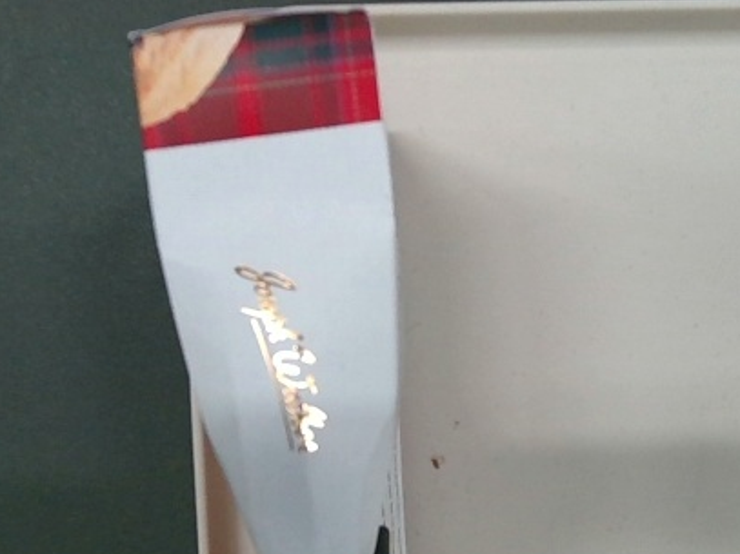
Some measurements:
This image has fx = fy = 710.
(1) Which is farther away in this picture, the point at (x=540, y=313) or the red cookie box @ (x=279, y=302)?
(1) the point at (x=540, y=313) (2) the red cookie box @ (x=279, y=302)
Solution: 1
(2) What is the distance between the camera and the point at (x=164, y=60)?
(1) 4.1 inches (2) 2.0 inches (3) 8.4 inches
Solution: 1
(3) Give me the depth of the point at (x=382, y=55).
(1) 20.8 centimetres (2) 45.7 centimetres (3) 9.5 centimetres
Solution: 1
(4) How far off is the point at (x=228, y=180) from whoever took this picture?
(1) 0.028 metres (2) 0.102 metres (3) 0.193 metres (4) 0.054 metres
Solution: 2
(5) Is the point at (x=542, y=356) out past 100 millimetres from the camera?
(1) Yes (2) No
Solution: 1
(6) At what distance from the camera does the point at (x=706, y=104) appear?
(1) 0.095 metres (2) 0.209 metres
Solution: 2
